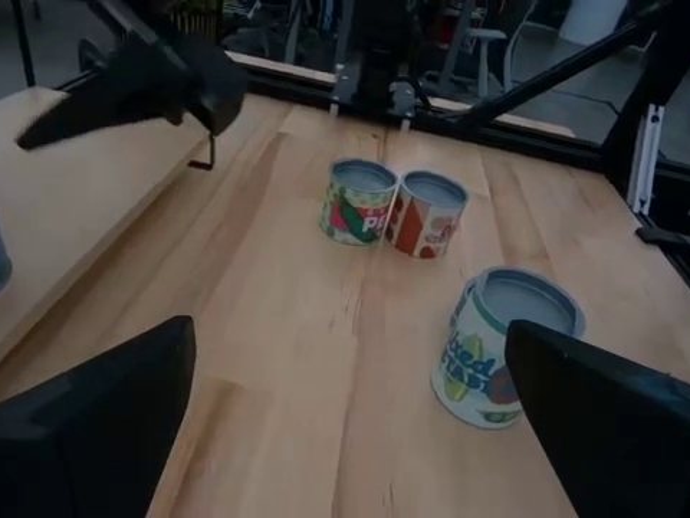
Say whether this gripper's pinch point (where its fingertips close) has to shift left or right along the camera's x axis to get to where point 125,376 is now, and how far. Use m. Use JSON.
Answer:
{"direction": "left", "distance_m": 0.039}

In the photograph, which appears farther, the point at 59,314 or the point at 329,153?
the point at 329,153

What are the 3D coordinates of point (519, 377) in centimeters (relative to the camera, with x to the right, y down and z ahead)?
(3.9, 2.6, 10.5)

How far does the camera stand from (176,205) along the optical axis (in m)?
0.432

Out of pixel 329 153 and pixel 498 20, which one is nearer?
pixel 329 153

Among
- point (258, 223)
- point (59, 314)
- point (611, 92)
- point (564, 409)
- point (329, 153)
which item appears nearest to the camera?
point (564, 409)

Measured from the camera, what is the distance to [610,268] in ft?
1.652

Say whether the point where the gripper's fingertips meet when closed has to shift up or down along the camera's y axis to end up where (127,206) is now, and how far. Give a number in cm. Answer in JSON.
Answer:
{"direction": "up", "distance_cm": 6.0}

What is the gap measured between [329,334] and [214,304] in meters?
0.088

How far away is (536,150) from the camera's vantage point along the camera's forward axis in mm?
717

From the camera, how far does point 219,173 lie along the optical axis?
0.492 metres

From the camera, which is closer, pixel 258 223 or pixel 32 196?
pixel 32 196

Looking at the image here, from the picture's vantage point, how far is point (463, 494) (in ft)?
0.876

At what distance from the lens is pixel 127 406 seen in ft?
0.235

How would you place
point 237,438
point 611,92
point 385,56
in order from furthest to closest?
point 611,92
point 385,56
point 237,438

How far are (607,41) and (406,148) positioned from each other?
0.302 m

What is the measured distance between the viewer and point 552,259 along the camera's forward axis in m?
0.492

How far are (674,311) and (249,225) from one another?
0.417 metres

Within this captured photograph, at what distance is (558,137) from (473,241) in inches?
14.68

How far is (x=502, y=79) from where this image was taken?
117.10 inches

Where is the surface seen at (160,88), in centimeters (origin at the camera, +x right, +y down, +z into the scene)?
(-9.1, -8.4, 22.3)

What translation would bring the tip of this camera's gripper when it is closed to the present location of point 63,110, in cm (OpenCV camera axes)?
(-13.5, -8.9, 9.9)

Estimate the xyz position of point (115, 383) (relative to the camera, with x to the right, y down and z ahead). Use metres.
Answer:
(-0.035, 0.019, 0.069)

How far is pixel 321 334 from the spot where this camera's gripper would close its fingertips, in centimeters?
23.4

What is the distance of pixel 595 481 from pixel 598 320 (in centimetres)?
38.8

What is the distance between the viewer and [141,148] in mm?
412

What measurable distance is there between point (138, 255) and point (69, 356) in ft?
0.348
